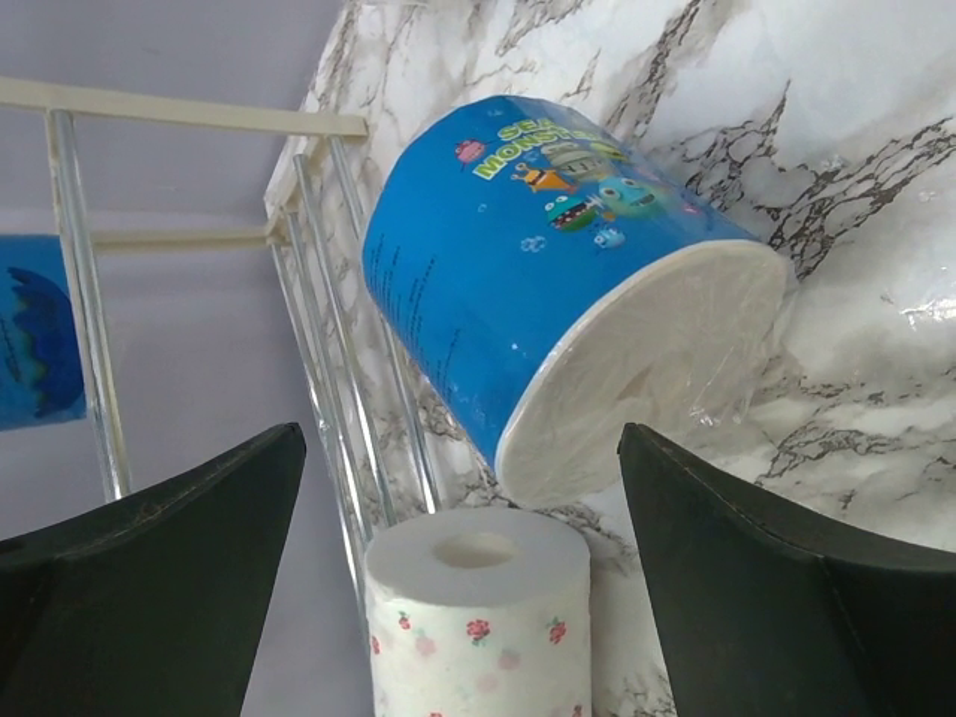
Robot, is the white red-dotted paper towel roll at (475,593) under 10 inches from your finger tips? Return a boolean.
True
